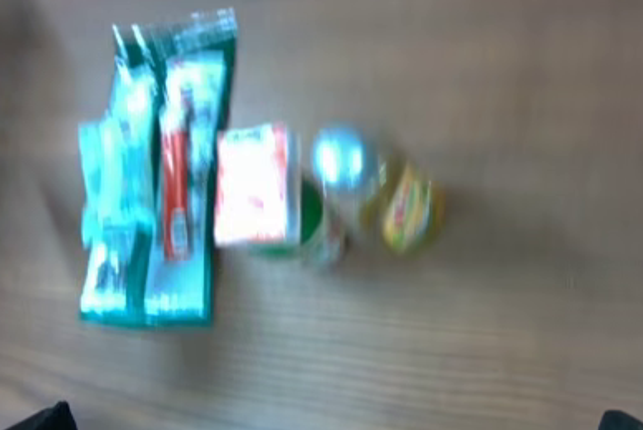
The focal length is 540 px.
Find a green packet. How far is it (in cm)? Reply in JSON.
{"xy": [146, 291], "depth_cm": 48.3}
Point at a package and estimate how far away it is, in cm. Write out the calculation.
Position in the image: (257, 205)
Opposite edges: (256, 127), (256, 244)
Size in the image = 244 - 127 = 117 px
Real size ≈ 7.8 cm
Distance = focal length · real size / size in the image = 540 · 7.8 / 117 = 36.0 cm
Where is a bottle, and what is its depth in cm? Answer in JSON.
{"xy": [390, 198], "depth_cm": 31.6}
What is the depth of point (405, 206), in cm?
33.4
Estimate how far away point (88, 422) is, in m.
0.497
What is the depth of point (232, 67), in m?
0.509
